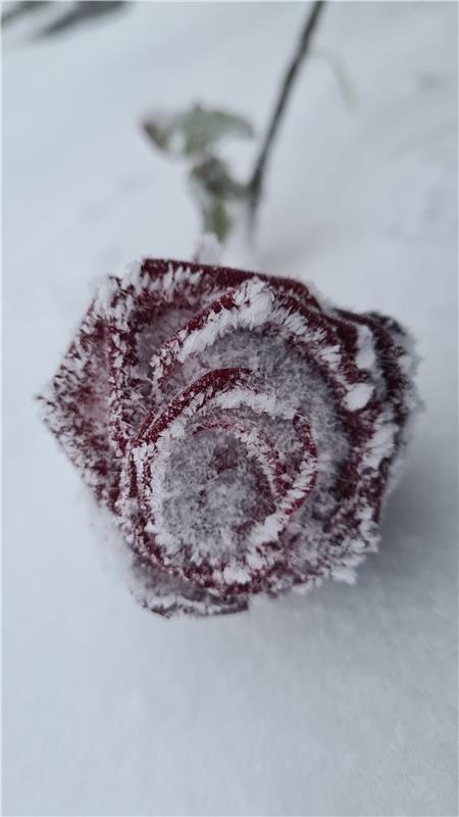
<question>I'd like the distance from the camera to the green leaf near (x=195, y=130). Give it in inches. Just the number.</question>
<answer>12.3</answer>
